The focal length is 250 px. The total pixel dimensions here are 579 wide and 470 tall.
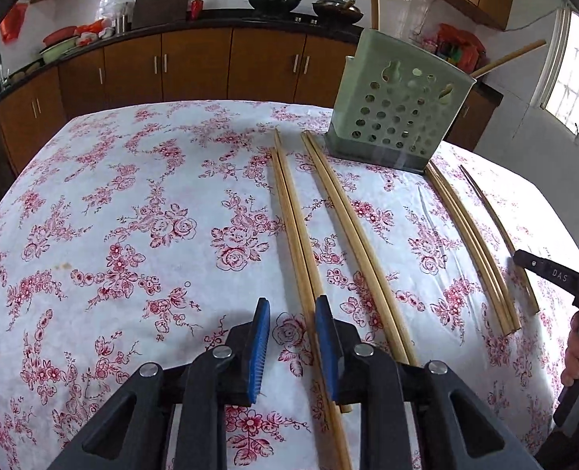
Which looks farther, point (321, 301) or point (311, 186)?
point (311, 186)

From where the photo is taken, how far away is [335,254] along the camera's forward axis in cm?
16.4

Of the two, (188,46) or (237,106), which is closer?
(237,106)

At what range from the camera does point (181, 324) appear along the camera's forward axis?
115 mm

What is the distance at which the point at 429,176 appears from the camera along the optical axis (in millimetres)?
262

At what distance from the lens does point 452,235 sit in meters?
0.201

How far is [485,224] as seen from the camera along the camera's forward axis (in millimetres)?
231

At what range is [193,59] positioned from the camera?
0.964m

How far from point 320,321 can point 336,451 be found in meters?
0.070

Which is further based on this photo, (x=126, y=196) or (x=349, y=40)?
(x=349, y=40)

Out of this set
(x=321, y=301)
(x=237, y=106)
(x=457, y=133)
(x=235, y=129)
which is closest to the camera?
(x=321, y=301)

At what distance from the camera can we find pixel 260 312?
0.109 m

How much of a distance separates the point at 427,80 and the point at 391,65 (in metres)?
0.041

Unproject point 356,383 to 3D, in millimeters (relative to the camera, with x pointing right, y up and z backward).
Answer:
(22, -48, -67)

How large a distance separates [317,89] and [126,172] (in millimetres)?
1305

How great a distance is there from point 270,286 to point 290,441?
0.285 ft

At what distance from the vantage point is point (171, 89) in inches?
41.88

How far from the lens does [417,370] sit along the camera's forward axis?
0.230 ft

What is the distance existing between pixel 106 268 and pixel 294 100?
1378 mm

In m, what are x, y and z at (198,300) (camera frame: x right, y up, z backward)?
(-0.051, -0.036, -0.126)

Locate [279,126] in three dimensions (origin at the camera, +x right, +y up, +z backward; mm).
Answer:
(-12, 129, -273)

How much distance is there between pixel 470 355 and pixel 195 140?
0.311 m

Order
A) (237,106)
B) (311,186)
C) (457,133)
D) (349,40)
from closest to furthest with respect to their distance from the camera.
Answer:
(311,186) → (237,106) → (349,40) → (457,133)
